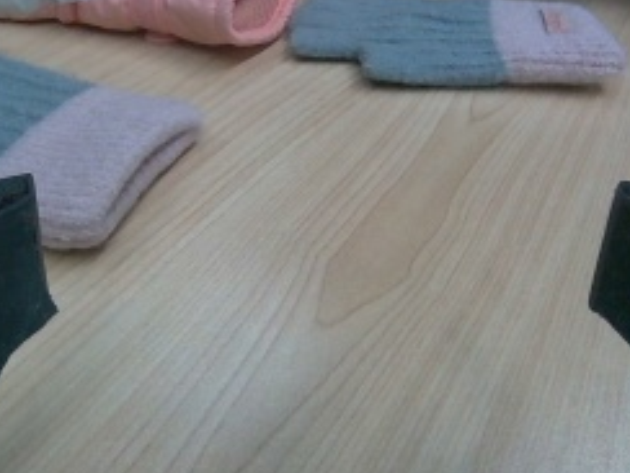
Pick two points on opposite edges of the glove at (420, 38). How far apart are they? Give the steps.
Real size ~ 15.5 cm
Edges: (293, 28), (622, 55)
Size in pixels = sqrt((622 - 293)**2 + (55 - 28)**2) = 330 px
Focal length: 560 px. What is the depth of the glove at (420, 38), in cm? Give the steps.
Depth = focal length * real size / size in pixels = 560 * 15.5 / 330 = 26.3 cm
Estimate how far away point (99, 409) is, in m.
0.137
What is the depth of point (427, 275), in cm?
17.1
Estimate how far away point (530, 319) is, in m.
0.159
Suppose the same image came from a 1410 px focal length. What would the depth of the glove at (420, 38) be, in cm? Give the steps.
Depth = focal length * real size / size in pixels = 1410 * 15.5 / 330 = 66.2 cm
